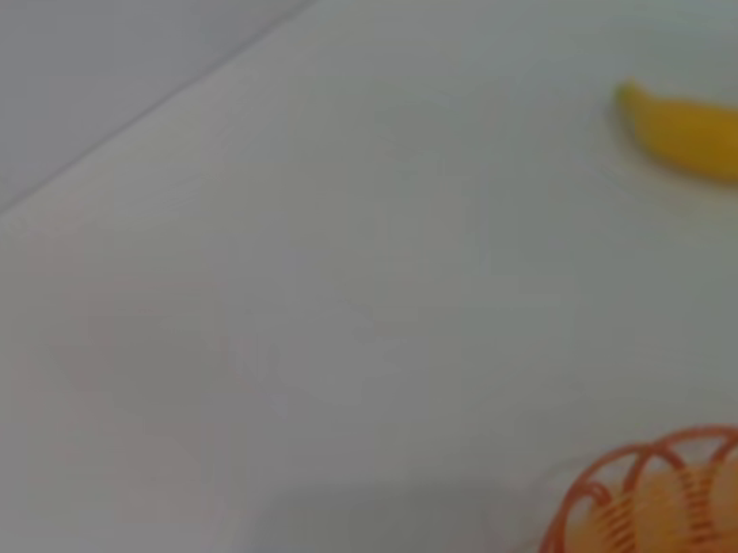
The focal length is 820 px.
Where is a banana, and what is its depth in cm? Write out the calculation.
Position in the image: (727, 140)
Endpoints: (705, 178), (717, 104)
Apparent size = sqrt((717 - 705)^2 + (178 - 104)^2) = 75 px
True size: about 3.9 cm
Depth = focal length * true size / apparent size = 820 * 3.9 / 75 = 42.6 cm
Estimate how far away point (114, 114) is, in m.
0.475
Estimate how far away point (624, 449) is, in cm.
31.6
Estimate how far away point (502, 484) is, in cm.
31.2
